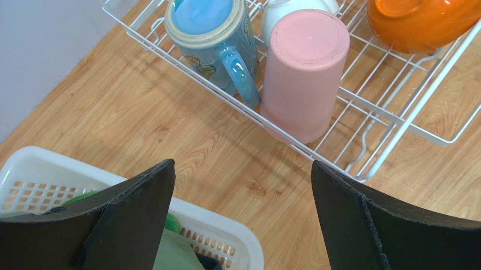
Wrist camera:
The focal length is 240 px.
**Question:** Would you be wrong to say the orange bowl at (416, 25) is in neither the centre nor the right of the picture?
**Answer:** Yes

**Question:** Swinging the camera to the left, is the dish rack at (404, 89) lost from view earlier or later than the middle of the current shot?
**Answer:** Earlier

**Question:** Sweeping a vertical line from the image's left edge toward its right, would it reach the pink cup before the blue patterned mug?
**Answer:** No

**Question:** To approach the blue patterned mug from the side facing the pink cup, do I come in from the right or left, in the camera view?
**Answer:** Right

